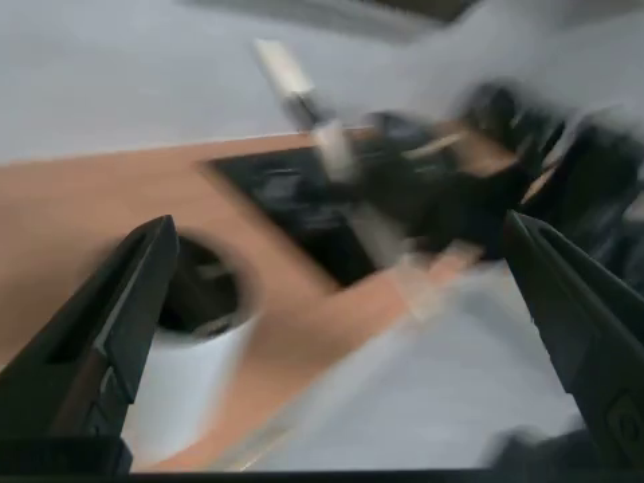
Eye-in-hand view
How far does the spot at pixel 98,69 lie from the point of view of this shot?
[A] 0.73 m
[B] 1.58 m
A
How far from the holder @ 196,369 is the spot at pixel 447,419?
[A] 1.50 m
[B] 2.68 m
A
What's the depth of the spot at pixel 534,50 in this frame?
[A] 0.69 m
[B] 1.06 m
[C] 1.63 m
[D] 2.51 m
C
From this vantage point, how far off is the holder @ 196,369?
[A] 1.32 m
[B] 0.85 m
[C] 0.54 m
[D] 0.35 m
D
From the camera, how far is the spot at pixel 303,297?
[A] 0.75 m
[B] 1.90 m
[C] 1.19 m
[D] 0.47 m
A
